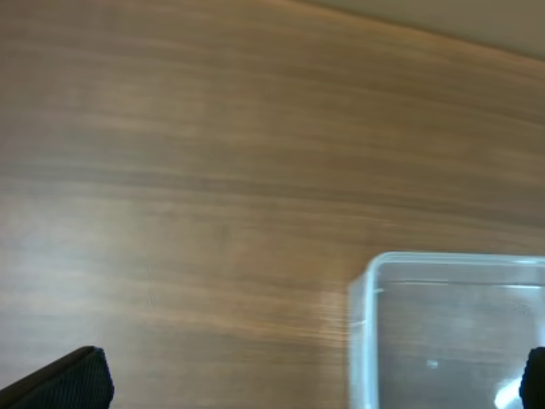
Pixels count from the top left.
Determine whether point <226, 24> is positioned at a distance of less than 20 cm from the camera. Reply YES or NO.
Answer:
NO.
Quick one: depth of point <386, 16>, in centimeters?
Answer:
The depth is 52.2 cm.
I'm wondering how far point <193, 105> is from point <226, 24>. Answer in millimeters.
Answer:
About 108 mm.
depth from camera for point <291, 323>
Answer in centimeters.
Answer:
41.0 cm, roughly.
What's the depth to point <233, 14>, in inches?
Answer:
Point <233, 14> sits about 19.9 in away.
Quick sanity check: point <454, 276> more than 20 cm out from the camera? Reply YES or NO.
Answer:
YES.
